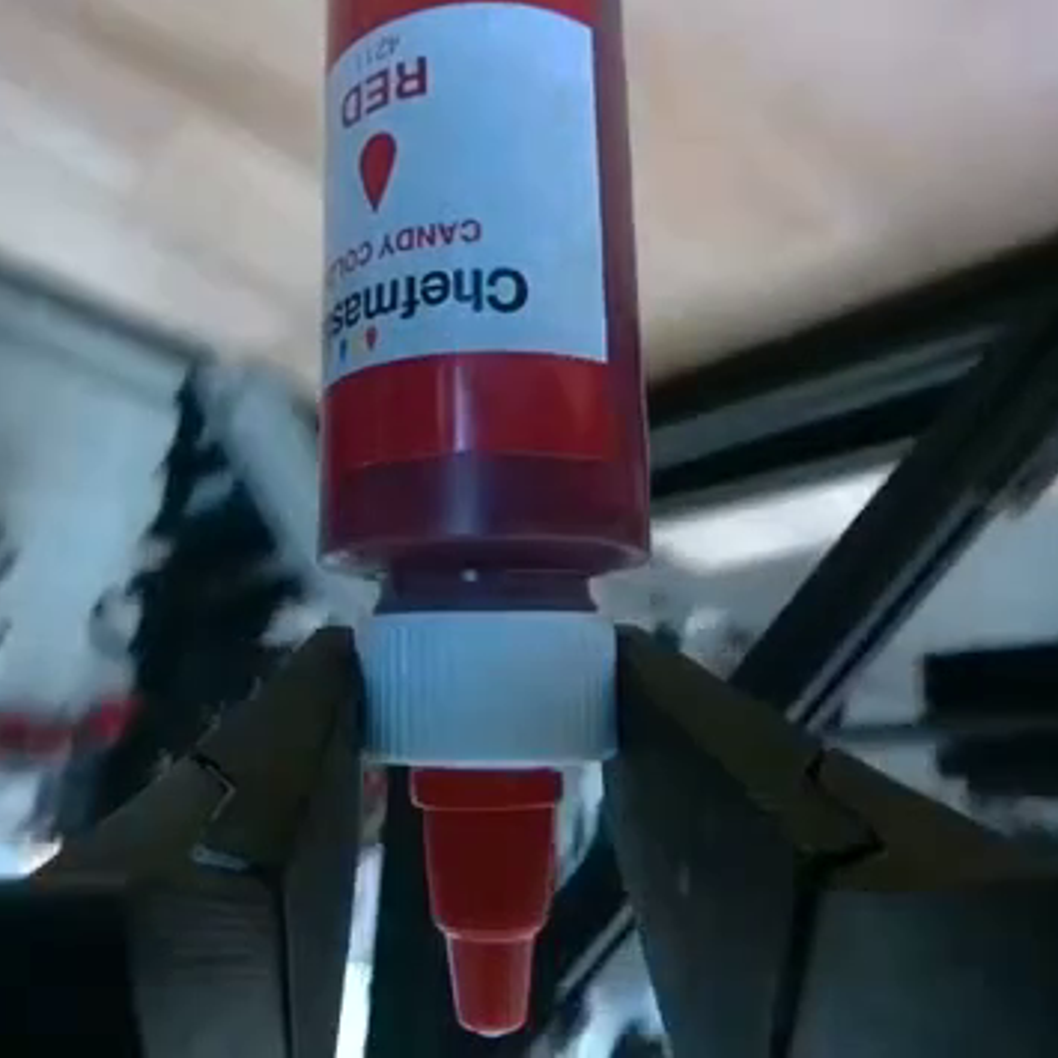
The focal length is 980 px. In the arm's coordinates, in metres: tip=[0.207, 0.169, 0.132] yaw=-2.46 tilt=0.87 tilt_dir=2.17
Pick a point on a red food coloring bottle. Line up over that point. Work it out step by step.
Red food coloring bottle: pixel (478, 317)
Going straight down, the gripper lands at: (502, 687)
Error right in the image ≈ -0.007 m
Error up in the image ≈ 0.025 m
Image right, in the arm's axes = (cos(yaw), sin(yaw)) = (cos(-2.46), sin(-2.46)) = (-0.777, -0.630)
Image up, in the arm's axes = (-sin(yaw), cos(yaw)) = (0.630, -0.777)
Move = error right × image right + error up × image up = -0.007 × (-0.777, -0.630) + 0.025 × (0.630, -0.777) = (0.021, -0.015) m
New position = tip + move = (0.207, 0.169) + (0.021, -0.015) = (0.228, 0.154) m
Length of the move = √(0.021² + (-0.015)²) = 0.026 m
Lined up already (within 0.02 m)? 0.026 ≥ 0.02, so no
